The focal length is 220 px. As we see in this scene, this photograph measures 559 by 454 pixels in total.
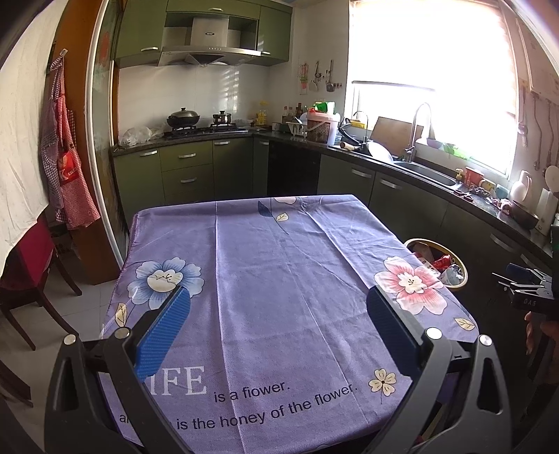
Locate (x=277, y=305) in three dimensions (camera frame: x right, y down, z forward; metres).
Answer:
(0.000, 0.113, 0.305)

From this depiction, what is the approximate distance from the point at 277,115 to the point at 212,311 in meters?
2.329

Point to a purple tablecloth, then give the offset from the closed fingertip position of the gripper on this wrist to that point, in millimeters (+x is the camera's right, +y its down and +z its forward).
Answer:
[280,279], offset (4, 51, 224)

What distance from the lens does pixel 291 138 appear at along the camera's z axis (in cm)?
154.8

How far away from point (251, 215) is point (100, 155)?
1.208 m

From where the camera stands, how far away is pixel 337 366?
0.714 ft

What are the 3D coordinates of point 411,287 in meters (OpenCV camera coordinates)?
(0.252, 0.111, 0.338)

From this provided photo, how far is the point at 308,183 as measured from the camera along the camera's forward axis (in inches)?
55.99

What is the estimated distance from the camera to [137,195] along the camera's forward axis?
4.914 ft

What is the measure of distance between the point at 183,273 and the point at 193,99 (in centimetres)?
213.8

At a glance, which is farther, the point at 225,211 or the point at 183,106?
the point at 183,106

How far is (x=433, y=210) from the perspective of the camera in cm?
75.2

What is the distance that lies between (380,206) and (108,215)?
158.5 cm

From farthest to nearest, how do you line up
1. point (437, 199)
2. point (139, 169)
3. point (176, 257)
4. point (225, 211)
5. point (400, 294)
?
point (139, 169) > point (437, 199) > point (225, 211) > point (176, 257) > point (400, 294)

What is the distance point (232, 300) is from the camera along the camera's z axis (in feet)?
1.002

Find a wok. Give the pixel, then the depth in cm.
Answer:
(183, 118), 159.0 cm

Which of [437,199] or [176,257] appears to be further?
[437,199]

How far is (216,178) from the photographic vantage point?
1851mm

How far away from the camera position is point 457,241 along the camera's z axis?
2.211 feet
